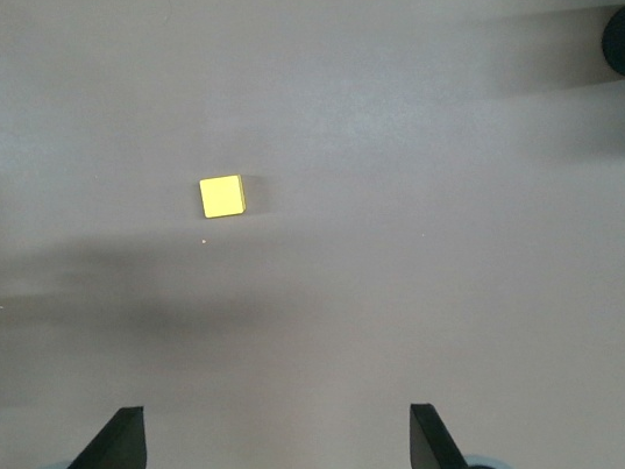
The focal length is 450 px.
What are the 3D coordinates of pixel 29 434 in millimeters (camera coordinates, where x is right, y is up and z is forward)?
(-441, -312, 680)

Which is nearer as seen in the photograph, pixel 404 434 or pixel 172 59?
pixel 172 59

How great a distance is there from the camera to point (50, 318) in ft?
2.143

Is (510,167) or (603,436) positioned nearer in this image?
(510,167)

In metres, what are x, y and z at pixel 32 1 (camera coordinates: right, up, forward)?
(-0.367, 0.304, 0.590)

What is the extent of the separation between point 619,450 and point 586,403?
10.5 cm

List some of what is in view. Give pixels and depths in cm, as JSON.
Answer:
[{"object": "block", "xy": [222, 198], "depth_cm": 58.2}]

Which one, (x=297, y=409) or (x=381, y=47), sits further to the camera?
(x=297, y=409)

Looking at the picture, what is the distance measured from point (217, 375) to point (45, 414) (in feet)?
0.902

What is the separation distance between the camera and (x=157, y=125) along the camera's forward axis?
61.7 cm

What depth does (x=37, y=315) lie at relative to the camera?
65.2 centimetres

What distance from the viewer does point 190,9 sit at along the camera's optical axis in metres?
0.597

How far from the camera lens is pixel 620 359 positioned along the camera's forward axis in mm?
683

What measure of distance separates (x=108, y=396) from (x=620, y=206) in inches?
31.80

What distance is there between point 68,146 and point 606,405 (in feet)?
2.924

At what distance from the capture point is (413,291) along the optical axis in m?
0.659

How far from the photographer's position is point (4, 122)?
0.612 m

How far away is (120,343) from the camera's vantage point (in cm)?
66.1
